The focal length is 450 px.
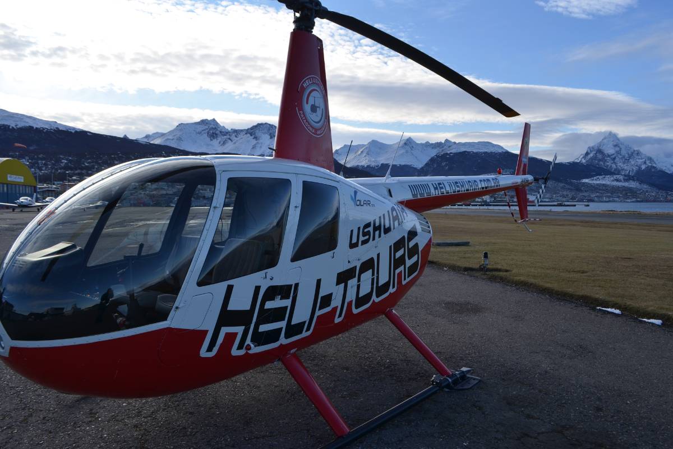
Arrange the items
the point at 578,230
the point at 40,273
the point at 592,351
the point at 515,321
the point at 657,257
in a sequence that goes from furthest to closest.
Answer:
the point at 578,230, the point at 657,257, the point at 515,321, the point at 592,351, the point at 40,273

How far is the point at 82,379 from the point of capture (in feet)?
10.5

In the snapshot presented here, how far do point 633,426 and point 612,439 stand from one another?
488 mm

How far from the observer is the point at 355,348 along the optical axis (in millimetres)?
7270

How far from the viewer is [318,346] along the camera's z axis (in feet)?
24.1

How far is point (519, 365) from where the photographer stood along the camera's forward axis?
22.0ft

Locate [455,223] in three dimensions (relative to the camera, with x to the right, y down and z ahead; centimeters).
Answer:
(1153, -14, 4338)

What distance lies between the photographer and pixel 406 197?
24.9ft

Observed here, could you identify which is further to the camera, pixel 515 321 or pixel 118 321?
pixel 515 321

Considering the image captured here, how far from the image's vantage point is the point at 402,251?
5.82 m

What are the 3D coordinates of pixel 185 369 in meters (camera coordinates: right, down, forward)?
(-1.19, 1.15, 3.53)

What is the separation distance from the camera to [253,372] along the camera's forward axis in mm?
6312

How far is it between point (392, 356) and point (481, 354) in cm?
144

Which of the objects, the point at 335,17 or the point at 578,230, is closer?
the point at 335,17

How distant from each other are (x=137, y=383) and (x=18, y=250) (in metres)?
1.35

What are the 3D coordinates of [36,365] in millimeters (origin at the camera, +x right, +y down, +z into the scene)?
(-2066, 966, 3070)

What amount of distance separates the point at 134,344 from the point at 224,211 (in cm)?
119

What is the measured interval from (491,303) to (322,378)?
5.49 metres

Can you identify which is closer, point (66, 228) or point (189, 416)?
point (66, 228)

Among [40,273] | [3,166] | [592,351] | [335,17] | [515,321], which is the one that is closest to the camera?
[40,273]

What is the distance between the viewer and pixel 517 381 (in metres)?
6.17

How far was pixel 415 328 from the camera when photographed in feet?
27.3

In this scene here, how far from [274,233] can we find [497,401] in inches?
145
